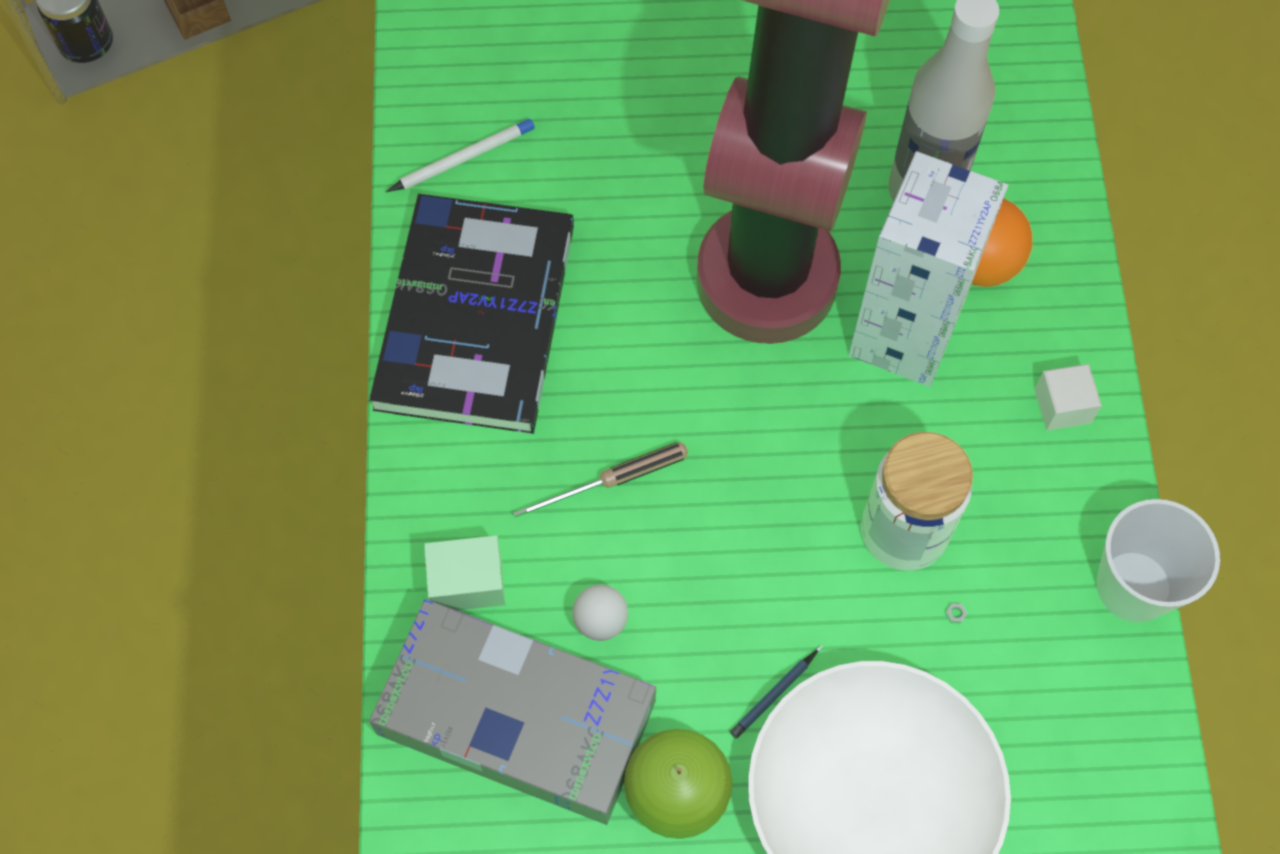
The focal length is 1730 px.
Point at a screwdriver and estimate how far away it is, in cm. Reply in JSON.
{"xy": [623, 472], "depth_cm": 127.8}
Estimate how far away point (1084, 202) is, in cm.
138.5
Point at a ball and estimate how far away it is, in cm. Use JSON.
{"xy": [600, 612], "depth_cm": 120.9}
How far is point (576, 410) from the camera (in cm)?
131.3
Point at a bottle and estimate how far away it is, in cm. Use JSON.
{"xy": [950, 95], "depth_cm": 123.6}
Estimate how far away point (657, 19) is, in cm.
145.5
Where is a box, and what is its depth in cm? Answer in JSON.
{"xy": [924, 267], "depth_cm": 117.1}
